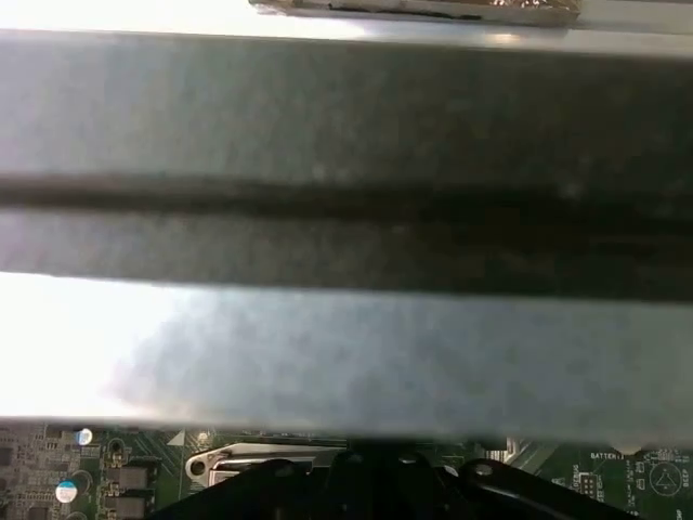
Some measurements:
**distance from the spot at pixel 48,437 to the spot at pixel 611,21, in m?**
0.310 m

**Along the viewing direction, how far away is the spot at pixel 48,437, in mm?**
162 mm

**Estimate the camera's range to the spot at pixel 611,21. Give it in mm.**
209 mm

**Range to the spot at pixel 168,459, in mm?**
161 mm

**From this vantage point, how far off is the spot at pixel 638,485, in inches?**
6.4 in

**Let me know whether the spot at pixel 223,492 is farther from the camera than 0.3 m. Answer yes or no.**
no

